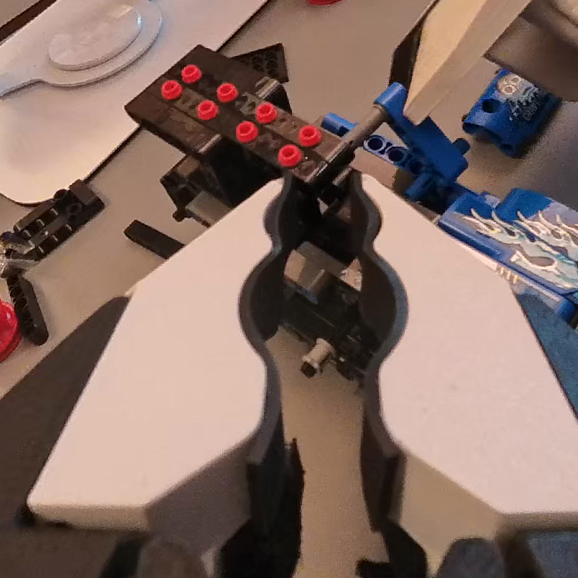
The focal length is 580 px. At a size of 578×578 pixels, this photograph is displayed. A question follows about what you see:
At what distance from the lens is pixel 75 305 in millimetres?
260

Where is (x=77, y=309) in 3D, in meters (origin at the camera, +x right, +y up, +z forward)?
(-0.090, -0.007, 0.259)

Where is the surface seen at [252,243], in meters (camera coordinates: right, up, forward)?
(-0.006, 0.009, 0.107)

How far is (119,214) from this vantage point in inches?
11.11

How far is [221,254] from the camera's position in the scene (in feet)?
0.34

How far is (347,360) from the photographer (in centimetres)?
17.5

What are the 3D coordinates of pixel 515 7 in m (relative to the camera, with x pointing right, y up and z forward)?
(0.056, 0.069, 0.133)

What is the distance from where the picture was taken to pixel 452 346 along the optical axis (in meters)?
0.08

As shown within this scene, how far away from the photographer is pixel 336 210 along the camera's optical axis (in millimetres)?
153

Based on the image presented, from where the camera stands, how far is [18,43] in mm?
394

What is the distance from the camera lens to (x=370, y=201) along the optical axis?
0.390 feet

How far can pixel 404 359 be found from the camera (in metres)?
0.08
